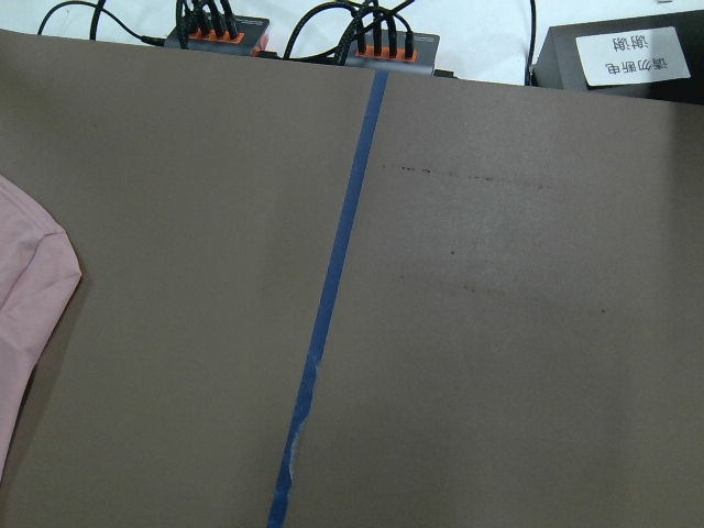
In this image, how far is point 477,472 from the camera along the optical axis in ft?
0.990

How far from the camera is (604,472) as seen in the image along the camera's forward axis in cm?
29.5

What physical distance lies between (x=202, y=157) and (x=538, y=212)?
9.69 inches

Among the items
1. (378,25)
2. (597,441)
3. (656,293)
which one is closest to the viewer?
(597,441)

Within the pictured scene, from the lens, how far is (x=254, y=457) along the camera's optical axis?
1.039ft

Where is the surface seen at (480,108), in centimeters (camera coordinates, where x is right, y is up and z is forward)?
(9.3, 11.3, 37.2)

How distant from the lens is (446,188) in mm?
357

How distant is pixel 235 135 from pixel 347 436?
0.232 meters

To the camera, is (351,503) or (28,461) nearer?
(351,503)

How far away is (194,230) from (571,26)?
0.348 m

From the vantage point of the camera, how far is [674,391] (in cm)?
30.4

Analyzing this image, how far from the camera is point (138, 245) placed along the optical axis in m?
0.368

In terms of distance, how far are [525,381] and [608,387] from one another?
49 mm

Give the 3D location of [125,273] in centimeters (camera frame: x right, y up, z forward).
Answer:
(-16.2, -0.8, 36.3)

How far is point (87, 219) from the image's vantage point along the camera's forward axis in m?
0.379

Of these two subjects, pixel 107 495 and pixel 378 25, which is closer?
pixel 107 495

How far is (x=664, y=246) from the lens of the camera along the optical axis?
33.0 cm

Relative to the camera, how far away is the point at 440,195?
1.167ft

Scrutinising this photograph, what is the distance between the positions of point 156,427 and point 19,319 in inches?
5.12

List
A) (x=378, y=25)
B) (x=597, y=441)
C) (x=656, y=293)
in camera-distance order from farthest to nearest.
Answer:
(x=378, y=25), (x=656, y=293), (x=597, y=441)

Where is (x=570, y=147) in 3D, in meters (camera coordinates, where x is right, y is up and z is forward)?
(0.152, 0.080, 0.357)

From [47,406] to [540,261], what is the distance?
1.123ft

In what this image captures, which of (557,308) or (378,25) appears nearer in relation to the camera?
(557,308)
